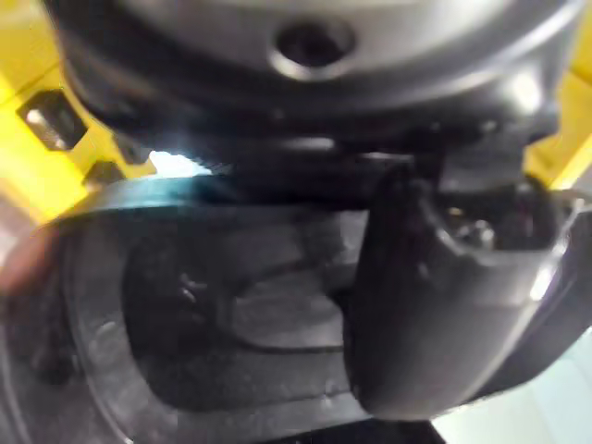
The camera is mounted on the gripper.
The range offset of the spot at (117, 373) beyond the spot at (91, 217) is 1.2 inches.
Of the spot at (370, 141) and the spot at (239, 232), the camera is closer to the spot at (370, 141).
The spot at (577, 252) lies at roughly 4.9 inches from the camera.
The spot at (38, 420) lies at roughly 2.8 inches from the camera.
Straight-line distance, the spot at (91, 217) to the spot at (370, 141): 2.8 inches.
